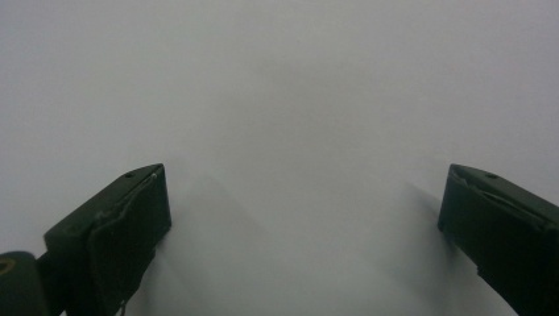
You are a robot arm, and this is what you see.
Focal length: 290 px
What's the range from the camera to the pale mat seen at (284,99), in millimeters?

132 millimeters

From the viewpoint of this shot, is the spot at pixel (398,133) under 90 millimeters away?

No

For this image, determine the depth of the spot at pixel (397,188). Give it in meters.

0.118 meters

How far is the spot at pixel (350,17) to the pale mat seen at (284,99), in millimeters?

61 millimeters

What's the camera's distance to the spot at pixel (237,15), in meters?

0.152 meters

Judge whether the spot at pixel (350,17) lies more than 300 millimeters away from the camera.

No

